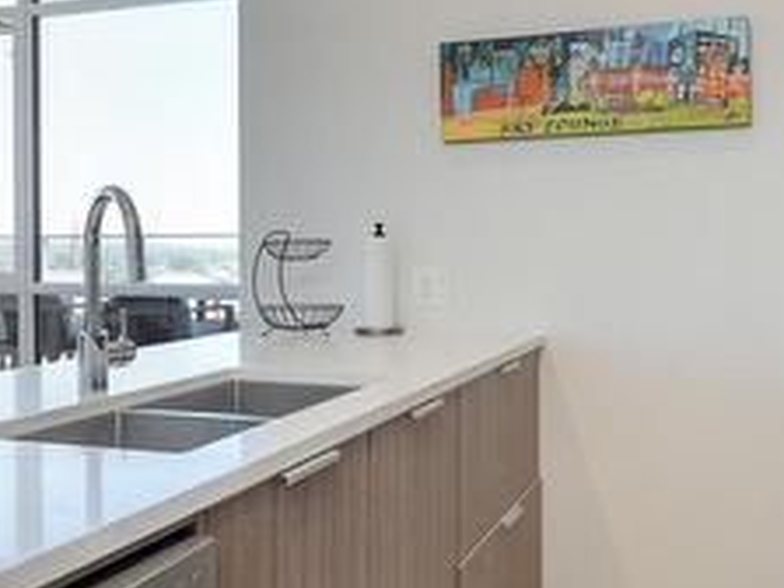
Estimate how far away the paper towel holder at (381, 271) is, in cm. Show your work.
Edge pixels: (379, 221), (379, 336)
Actual span ≈ 37.2 cm
Apparent span = 336 − 221 = 115 px
Focal length ≈ 850 px
Depth = focal length × actual span / apparent span = 850 × 37.2 / 115 = 275.0 cm
